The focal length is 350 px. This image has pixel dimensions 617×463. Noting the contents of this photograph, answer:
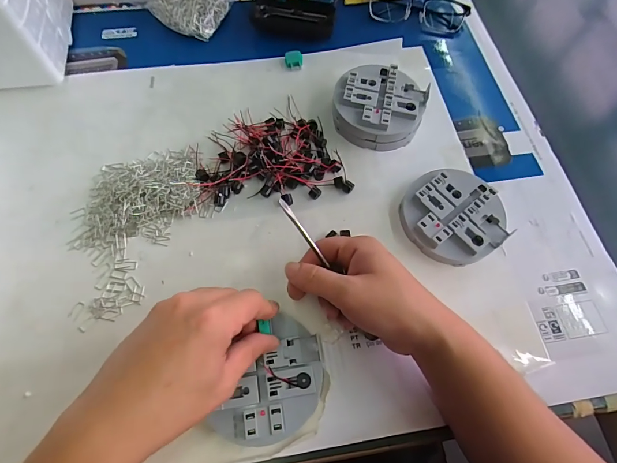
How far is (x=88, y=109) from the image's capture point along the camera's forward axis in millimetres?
422

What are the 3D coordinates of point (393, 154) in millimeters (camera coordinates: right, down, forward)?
(99, -89, 408)

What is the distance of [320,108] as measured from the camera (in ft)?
1.384

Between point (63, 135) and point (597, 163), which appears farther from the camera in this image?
point (597, 163)

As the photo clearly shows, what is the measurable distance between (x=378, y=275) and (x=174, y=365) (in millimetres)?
149

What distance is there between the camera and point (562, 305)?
33.2cm

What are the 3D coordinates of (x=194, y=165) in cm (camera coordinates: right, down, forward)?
(-12.5, -7.2, 38.8)

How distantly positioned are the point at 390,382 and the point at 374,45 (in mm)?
406

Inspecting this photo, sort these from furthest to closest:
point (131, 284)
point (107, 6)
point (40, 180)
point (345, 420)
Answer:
point (107, 6) > point (40, 180) > point (131, 284) > point (345, 420)

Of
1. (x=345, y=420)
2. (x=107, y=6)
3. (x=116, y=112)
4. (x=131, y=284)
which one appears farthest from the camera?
(x=107, y=6)

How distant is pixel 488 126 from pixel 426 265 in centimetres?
19.9

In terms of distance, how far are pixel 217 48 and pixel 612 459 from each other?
25.00 inches

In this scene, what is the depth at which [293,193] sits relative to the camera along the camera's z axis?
14.85 inches

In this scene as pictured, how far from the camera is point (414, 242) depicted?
35.5 cm

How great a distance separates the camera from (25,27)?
0.371 meters

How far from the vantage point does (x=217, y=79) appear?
439 mm

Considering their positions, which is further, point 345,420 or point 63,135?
point 63,135

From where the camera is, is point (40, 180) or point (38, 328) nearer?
point (38, 328)

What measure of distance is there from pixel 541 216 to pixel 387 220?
0.164 meters

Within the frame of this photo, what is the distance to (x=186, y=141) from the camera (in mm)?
406

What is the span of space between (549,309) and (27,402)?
465 millimetres

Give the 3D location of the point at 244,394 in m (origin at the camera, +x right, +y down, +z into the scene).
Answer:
(-0.051, 0.130, 0.283)

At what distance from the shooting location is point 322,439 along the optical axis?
286 millimetres
